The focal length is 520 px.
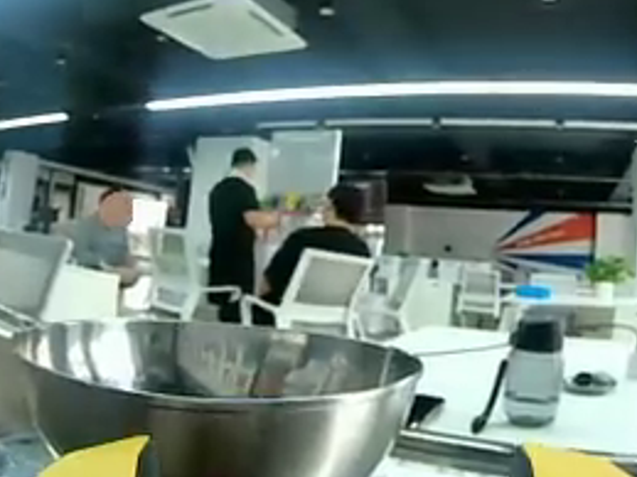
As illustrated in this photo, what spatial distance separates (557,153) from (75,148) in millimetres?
5287

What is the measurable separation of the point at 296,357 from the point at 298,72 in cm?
426.6

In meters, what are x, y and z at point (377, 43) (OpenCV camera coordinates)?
(0.430, -1.441, 3.640)

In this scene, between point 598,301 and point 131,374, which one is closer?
point 131,374

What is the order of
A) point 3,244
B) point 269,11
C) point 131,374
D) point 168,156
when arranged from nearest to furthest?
point 131,374 < point 3,244 < point 269,11 < point 168,156

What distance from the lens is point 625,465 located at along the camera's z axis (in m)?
0.287

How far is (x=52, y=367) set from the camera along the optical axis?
0.229 metres

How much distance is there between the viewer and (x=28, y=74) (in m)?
4.426

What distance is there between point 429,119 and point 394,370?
15.846 ft

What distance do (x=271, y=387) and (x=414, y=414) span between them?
33.1 cm

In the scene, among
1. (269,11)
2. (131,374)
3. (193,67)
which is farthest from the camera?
(193,67)

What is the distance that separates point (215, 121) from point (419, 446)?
16.926ft

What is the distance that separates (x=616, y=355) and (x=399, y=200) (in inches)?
180.49

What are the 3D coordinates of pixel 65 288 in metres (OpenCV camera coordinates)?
(-1.003, 0.213, 1.889)

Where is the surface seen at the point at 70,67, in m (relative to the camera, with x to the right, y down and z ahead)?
(-2.336, -1.543, 4.270)

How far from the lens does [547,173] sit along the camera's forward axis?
200.07 inches

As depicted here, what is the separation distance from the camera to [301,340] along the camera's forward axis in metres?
0.313

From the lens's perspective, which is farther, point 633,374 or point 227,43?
point 227,43

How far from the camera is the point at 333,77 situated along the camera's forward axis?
430.9 cm

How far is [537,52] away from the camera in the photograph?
344.2 cm

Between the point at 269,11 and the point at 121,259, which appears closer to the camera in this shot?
the point at 269,11

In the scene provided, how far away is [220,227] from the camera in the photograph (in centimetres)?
352.3

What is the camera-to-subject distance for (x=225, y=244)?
11.475ft
